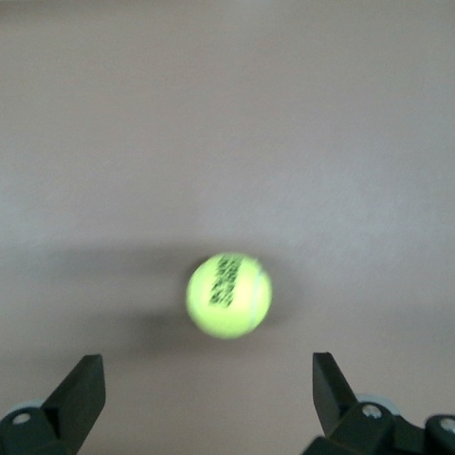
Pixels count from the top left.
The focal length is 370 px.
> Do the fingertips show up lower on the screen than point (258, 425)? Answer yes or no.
no
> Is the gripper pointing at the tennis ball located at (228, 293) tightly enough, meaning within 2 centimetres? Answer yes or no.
yes
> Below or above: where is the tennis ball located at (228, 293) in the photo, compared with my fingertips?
above
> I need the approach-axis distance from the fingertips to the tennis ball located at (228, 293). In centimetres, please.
12.0 centimetres
